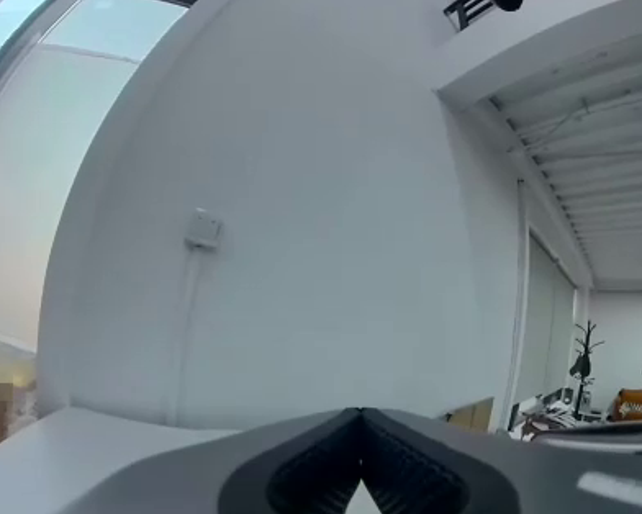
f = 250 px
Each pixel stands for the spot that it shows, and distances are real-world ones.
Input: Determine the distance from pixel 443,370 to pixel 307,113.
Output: 119.1 cm.
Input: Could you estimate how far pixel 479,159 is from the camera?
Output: 133.6 cm.
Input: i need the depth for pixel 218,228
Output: 64.0 cm.
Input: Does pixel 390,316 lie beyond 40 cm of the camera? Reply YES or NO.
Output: YES.
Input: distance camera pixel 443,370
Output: 95.7 cm.
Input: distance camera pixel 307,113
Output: 81.6 cm.
